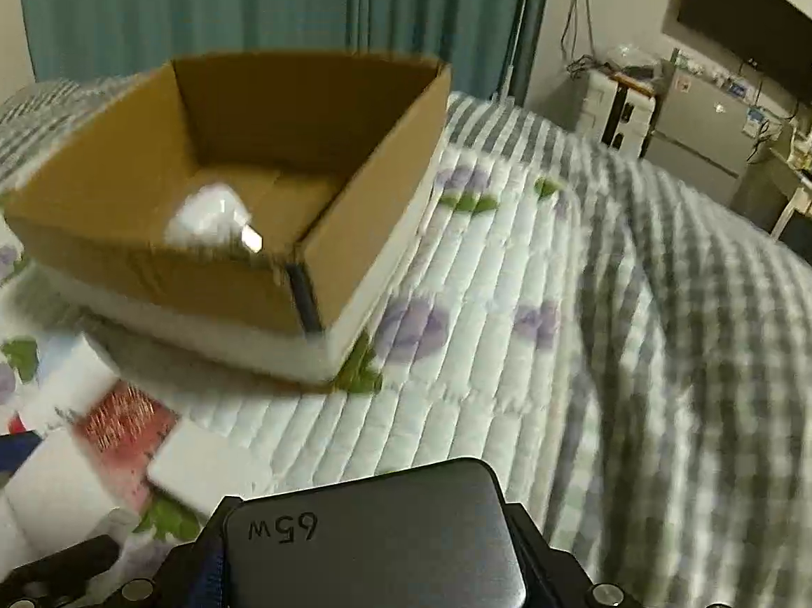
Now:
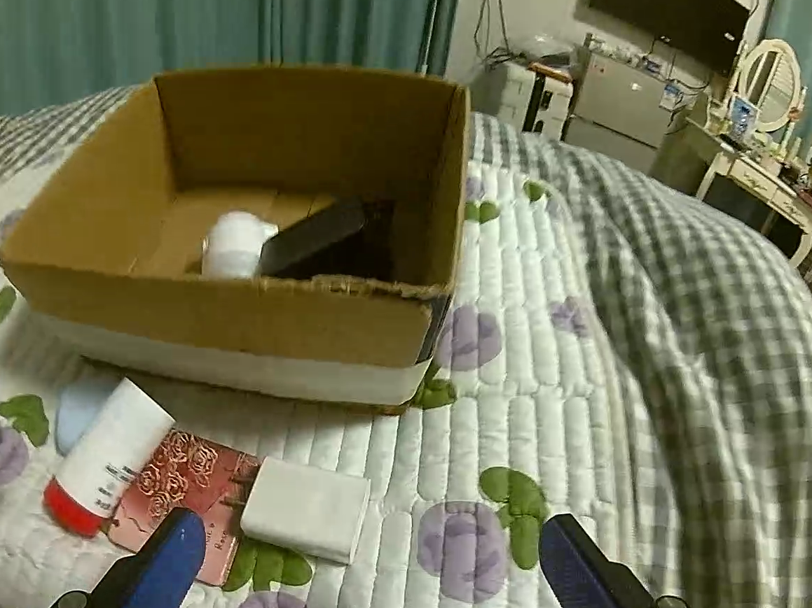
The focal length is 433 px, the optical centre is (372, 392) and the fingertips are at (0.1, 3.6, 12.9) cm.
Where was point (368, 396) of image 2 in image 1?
[282, 368]
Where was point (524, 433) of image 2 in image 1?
[438, 441]
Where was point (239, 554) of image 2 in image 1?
[152, 502]
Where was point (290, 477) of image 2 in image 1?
[193, 441]
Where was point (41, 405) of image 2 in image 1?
[35, 347]
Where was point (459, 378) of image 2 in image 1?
[390, 369]
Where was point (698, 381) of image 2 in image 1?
[672, 419]
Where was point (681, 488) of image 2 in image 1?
[618, 544]
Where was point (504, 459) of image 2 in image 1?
[406, 464]
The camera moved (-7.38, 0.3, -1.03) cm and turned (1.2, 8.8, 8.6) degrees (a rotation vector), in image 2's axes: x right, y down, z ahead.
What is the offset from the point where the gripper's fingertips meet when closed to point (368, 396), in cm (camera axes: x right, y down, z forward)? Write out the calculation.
In image 1: (282, 368)
Lens distortion: small
Without the rotation = (282, 368) rotated by (-1.2, -8.8, -8.6) degrees = (208, 396)
Disparity in x = 208 - 368 = -160 px
Pixels from centre = 208 - 372 = -164 px
Depth = (focal length · move right - pixels from centre · move ahead) / disparity = (433 · (-7.38) - (-164) · (-1.03)) / (-160) = (-3195.54 - 168.92) / (-160) = -3364.46 / (-160) = 21.0 cm
Right of the camera = (x - centre x) · depth / focal length = (368 - 372) · 21.0 / 433 = -0.2 cm
Down from the camera = (y - centre y) · depth / focal length = (396 - 392) · 21.0 / 433 = 0.2 cm
From the fingertips = (right, down, depth) - fingertips = (-0.2, 0.2, 21.0) - (0.1, 3.6, 12.9) = (-0.3, -3.4, 8.1) cm
If I closed now, would that point be between the fingertips? no
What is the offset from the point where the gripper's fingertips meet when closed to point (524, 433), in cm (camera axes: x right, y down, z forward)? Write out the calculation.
In image 1: (438, 441)
Lens distortion: small
Without the rotation = (438, 441) rotated by (-1.2, -8.8, -8.6) degrees = (378, 444)
Disparity in x = 378 - 524 = -146 px
Pixels from centre = 378 - 372 = 6 px
Depth = (focal length · move right - pixels from centre · move ahead) / disparity = (433 · (-7.38) - 6 · (-1.03)) / (-146) = (-3195.54 - (-6.18)) / (-146) = -3189.36 / (-146) = 21.8 cm
Right of the camera ≈ 8.0 cm
Down from the camera ≈ 2.2 cm
From the fingertips = (right, down, depth) - fingertips = (8.0, 2.2, 21.8) - (0.1, 3.6, 12.9) = (7.9, -1.4, 8.9) cm
If I closed now, would that point be between the fingertips? no
